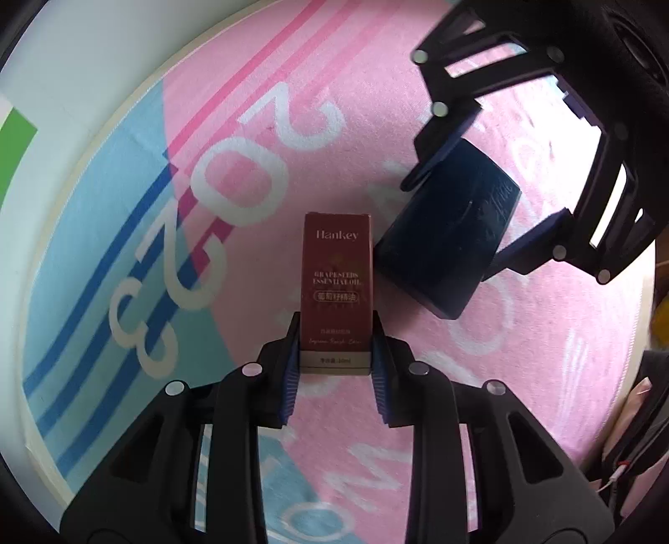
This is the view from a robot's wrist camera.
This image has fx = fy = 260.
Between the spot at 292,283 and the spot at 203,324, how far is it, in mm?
54 mm.
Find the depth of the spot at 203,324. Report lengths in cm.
12.2 cm.
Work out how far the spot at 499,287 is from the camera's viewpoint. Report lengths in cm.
12.6 cm.
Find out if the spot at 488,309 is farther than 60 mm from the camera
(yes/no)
Yes.
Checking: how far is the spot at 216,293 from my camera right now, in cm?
12.5 cm.
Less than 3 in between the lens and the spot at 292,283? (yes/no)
No.
